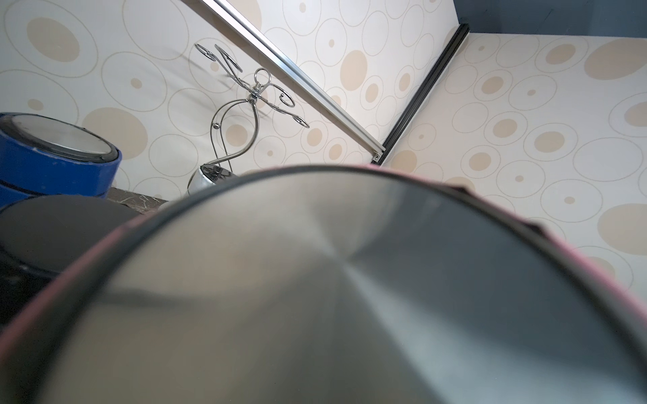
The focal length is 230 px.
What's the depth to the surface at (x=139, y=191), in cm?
about 55 centimetres
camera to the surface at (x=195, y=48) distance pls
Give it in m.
about 0.48 metres
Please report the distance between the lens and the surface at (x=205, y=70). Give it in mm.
about 507 millimetres
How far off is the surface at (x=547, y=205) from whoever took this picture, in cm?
about 57 centimetres
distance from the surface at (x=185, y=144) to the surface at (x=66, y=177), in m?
about 0.46 metres
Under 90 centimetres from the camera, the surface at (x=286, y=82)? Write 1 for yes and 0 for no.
1
